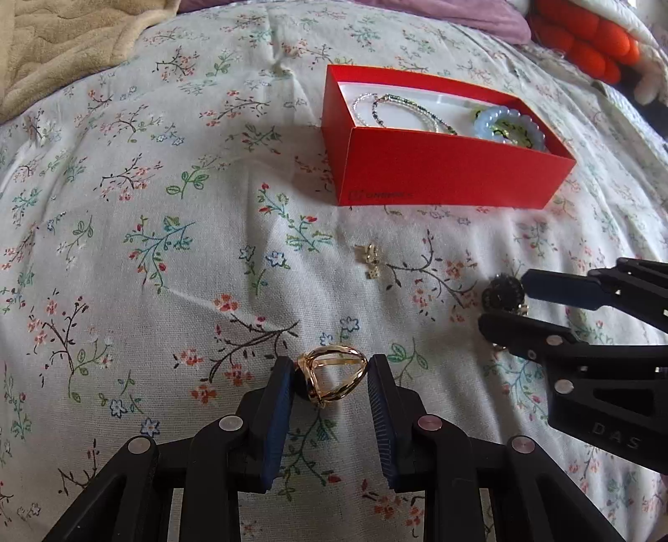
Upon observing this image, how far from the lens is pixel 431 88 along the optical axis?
0.668 ft

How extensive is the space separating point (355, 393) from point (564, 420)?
89 millimetres

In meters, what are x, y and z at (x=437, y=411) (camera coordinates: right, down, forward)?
(0.049, 0.062, 0.130)

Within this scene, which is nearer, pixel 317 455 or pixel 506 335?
pixel 317 455

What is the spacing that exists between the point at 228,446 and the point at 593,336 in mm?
225

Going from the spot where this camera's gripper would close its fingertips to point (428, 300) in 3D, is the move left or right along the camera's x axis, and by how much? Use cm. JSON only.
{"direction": "right", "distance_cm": 5.0}

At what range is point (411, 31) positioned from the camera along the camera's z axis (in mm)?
320

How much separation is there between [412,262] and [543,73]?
50.1 cm

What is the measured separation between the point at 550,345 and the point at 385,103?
0.608ft

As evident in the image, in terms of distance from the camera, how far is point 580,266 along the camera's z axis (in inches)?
7.12

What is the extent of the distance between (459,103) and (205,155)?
20.5 centimetres

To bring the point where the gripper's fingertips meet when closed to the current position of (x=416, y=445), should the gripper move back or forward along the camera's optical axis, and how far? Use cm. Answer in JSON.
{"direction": "back", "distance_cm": 5.7}

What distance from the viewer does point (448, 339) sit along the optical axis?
15.1 cm

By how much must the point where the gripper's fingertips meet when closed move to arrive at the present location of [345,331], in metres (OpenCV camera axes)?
(0.006, -0.010, 0.016)

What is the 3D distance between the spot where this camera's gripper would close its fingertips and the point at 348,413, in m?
0.03

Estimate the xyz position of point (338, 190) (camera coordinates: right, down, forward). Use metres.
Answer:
(0.002, -0.055, 0.182)

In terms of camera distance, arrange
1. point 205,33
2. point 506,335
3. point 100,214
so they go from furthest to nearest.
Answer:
point 205,33, point 100,214, point 506,335

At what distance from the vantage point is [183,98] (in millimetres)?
226

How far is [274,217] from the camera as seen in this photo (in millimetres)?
165

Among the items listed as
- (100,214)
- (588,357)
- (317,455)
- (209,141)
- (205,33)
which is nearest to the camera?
(588,357)

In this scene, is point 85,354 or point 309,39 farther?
point 309,39

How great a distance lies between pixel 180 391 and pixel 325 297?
0.276 feet

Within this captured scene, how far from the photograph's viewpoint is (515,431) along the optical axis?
4.86 inches

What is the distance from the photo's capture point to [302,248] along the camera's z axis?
16.3cm

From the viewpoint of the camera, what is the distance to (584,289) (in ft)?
0.42

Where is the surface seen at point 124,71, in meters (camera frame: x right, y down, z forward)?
(-0.261, -0.260, 0.245)

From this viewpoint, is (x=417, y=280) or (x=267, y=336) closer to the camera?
(x=267, y=336)
